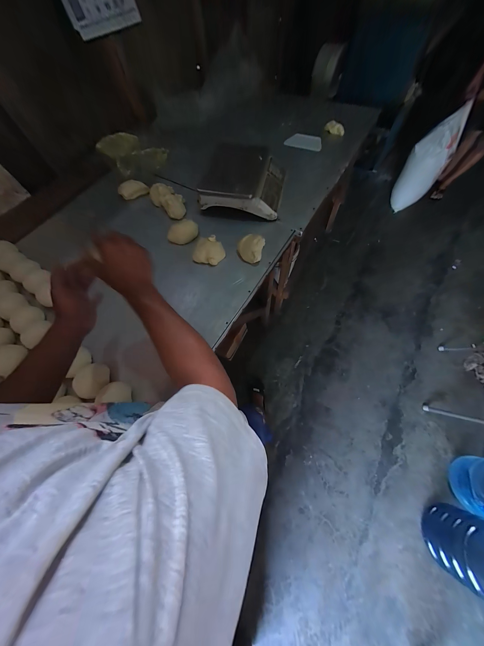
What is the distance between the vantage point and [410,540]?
1.057 m

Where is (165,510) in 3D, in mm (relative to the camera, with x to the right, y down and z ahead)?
(-40, 99, 110)

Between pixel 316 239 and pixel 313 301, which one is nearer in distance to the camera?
pixel 313 301

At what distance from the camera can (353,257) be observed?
1.729m

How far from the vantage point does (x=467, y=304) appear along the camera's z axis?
157.3 cm

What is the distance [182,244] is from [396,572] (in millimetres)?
1849

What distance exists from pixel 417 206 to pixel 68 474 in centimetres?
288.1

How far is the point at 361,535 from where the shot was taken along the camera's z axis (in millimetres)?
1053

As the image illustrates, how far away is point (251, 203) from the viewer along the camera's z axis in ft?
2.623

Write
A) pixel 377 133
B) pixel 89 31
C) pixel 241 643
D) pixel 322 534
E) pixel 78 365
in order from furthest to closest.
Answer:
pixel 377 133 > pixel 89 31 > pixel 322 534 > pixel 241 643 > pixel 78 365

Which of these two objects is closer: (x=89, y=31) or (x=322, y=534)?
(x=322, y=534)

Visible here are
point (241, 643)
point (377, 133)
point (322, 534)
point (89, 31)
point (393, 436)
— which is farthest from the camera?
point (377, 133)

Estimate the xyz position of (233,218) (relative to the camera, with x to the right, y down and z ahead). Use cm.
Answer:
(-3.4, -43.3, 87.1)

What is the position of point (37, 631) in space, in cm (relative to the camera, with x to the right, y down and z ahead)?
(-6.6, 9.9, 6.7)

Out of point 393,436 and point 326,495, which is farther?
point 393,436

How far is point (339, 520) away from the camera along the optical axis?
107.4 cm

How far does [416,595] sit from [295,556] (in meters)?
0.574

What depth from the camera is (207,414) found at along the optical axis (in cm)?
21.0

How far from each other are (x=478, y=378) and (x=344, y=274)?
108.8 centimetres

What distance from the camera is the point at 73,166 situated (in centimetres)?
114.4

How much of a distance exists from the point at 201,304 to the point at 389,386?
1.348 metres

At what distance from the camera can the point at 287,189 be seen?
1008 millimetres

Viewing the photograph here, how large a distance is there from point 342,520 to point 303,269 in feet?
5.365
